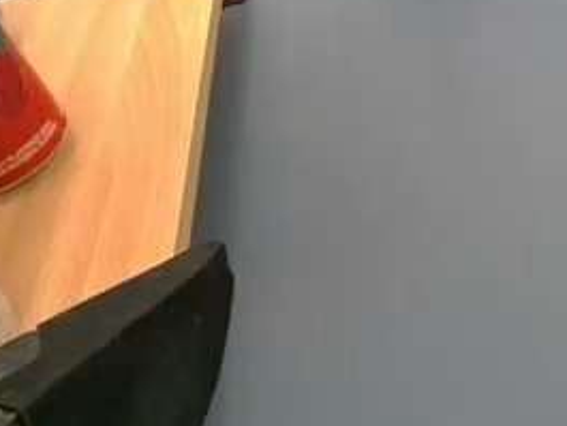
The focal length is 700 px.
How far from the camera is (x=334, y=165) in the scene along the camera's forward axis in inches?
15.09

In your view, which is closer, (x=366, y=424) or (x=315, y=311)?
(x=366, y=424)

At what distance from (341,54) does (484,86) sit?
109 millimetres

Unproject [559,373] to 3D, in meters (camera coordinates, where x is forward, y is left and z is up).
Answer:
(0.256, -0.105, -0.062)

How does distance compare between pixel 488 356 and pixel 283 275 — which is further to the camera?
pixel 283 275

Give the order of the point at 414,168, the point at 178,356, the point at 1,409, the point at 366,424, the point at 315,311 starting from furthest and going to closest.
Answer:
the point at 414,168
the point at 315,311
the point at 366,424
the point at 178,356
the point at 1,409

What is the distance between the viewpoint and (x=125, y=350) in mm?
80

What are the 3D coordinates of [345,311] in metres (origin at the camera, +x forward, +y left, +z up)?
(0.313, -0.029, -0.043)

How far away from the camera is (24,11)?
532 mm

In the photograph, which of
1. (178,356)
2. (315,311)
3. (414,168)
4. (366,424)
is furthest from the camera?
(414,168)

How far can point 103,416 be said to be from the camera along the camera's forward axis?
7.6 centimetres

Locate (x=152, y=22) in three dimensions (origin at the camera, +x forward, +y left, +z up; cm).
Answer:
(45.4, 8.1, 12.2)

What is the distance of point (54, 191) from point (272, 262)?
0.110 metres

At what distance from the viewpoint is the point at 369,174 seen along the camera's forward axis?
1.216 ft

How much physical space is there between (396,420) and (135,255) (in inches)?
5.05

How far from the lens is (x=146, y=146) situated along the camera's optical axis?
1.177 ft

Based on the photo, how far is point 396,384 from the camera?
0.278m

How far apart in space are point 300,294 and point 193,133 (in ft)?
0.324

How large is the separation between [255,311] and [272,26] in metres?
0.258

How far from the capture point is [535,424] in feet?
0.806

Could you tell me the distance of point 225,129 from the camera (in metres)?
0.440

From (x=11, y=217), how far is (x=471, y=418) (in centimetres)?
22.9

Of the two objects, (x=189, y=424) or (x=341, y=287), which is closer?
(x=189, y=424)
